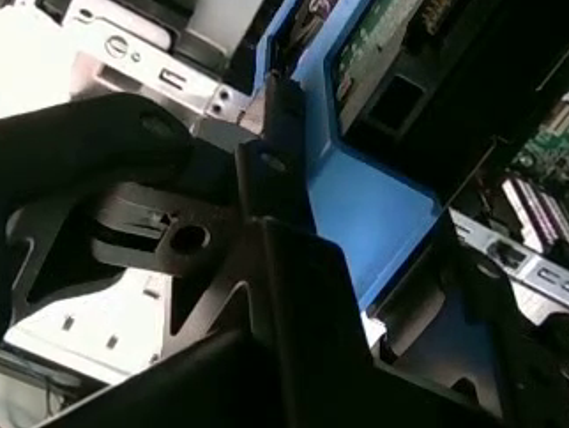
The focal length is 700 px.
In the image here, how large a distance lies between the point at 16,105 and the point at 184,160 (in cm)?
42.2

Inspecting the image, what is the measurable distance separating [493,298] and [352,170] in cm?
3.2

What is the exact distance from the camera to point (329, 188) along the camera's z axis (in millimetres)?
127

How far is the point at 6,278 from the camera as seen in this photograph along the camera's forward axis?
0.244 feet

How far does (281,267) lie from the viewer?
3.49 inches

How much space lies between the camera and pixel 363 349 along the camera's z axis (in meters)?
0.084

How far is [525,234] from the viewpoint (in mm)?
376

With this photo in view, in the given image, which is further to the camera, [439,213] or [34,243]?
[439,213]

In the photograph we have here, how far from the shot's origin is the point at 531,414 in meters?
0.087

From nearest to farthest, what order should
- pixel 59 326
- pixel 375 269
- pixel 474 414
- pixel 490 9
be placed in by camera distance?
pixel 474 414
pixel 490 9
pixel 375 269
pixel 59 326

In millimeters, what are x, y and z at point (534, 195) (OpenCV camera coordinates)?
(165, -12, 458)

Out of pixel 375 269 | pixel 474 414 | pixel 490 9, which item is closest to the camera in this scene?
pixel 474 414

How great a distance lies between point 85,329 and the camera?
0.595m

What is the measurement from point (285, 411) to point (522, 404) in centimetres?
3.5

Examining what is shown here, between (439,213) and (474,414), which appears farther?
(439,213)

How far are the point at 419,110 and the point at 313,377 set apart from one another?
6.2 cm

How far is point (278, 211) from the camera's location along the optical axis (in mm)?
106

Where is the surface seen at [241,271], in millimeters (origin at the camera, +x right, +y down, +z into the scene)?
(-6, 8, 96)

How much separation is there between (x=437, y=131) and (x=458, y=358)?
0.131ft

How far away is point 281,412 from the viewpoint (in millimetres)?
71

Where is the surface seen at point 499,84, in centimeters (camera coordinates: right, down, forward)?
(3.7, -2.2, 11.8)

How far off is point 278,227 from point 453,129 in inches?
1.73
